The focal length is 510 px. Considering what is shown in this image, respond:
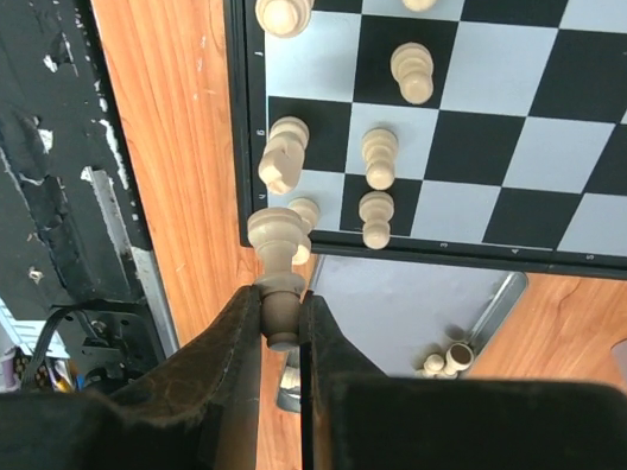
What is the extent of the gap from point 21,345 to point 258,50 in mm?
325

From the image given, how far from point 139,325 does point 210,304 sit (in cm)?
5.7

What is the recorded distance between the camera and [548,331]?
1.080 ft

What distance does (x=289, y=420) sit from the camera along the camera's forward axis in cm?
43.4

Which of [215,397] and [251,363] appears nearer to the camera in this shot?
[215,397]

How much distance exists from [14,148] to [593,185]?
0.29 meters

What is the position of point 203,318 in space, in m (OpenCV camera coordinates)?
(-0.076, 0.058, 0.350)

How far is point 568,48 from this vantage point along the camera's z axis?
189mm

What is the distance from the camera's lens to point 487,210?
0.792 ft

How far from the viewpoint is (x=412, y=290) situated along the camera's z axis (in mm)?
311

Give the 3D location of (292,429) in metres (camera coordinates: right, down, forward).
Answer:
(-0.018, 0.170, 0.444)

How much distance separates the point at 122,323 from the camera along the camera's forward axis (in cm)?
35.3

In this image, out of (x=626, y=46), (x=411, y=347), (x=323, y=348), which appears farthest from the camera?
(x=411, y=347)

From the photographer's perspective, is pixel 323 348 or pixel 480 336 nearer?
pixel 323 348

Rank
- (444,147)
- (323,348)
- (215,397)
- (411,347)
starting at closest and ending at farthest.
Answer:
(215,397), (323,348), (444,147), (411,347)

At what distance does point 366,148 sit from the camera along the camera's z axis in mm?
216

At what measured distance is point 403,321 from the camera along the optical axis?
0.33 metres

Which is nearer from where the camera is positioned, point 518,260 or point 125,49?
point 125,49

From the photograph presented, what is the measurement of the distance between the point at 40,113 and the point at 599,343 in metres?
0.36

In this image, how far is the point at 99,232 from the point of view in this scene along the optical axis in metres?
0.30

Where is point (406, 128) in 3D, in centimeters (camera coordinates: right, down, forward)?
(3.9, -4.5, 21.7)

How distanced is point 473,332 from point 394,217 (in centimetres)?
12.8

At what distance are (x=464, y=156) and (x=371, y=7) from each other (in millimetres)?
76
